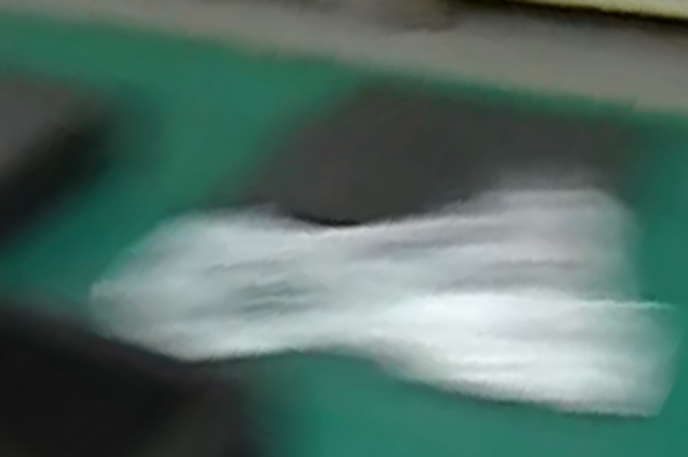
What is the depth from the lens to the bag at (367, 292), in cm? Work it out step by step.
Edges: (90, 288), (674, 370)
Actual size across the line of sight ~ 40.9 cm
Size in the image = sqrt((674 - 90)**2 + (370 - 288)**2) = 590 px
Focal length ~ 1380 px
Depth = focal length * actual size / size in the image = 1380 * 40.9 / 590 = 95.7 cm
